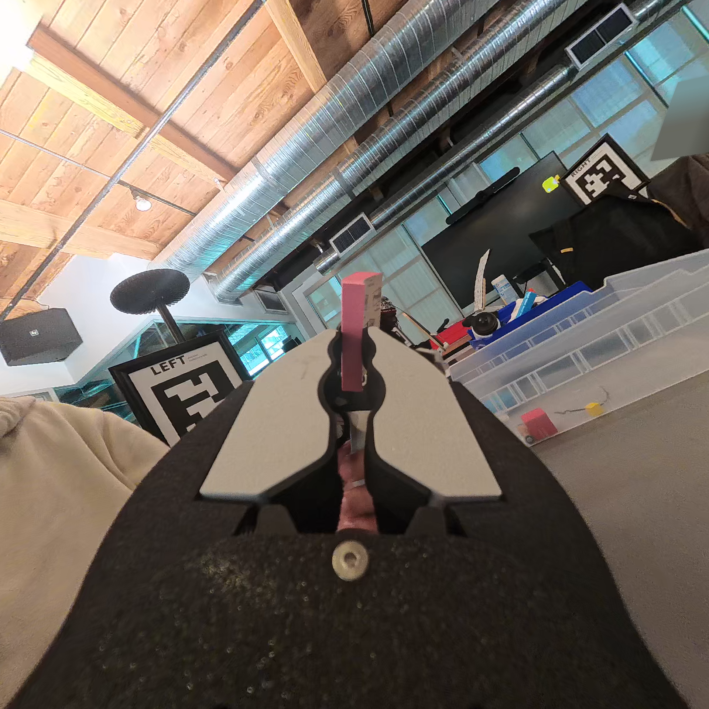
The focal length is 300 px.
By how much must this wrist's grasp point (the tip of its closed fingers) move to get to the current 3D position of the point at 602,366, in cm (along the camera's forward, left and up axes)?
(16.9, -26.1, -2.2)

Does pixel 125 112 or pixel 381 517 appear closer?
pixel 381 517

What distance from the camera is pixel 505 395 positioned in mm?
342

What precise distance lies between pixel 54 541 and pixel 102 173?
338.8 cm

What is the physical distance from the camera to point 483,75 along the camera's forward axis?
292.7 centimetres

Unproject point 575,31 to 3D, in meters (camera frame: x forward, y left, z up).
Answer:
(3.812, -2.827, 4.133)

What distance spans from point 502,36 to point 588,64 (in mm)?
1887

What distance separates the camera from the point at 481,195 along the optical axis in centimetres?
340.8

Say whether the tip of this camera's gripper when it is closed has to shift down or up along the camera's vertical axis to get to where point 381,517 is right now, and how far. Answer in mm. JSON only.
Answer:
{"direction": "down", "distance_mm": 116}

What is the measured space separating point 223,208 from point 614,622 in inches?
134.04

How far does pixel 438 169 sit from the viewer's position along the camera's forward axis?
426.0cm

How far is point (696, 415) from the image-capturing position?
9.70 inches

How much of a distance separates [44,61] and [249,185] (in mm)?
1360

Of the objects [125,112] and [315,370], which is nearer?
[315,370]

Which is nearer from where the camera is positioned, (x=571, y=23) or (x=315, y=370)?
(x=315, y=370)

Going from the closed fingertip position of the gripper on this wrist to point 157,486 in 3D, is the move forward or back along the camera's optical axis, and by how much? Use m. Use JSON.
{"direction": "back", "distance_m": 0.079}

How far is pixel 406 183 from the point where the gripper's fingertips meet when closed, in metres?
5.29

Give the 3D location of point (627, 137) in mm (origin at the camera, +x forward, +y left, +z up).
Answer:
(4284, -3927, 3129)

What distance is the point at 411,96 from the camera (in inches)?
127.51

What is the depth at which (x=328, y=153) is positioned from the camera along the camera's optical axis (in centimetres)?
283.7

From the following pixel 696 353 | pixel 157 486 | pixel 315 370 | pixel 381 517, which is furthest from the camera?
pixel 696 353

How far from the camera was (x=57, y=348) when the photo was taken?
303.8cm

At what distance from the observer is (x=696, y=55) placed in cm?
398.1

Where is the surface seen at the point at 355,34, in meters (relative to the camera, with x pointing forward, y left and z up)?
(2.638, -0.005, 2.838)

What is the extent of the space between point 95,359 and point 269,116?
9.996ft

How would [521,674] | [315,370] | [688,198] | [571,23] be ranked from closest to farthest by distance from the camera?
[521,674] < [315,370] < [688,198] < [571,23]

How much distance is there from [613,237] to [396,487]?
170.9 centimetres
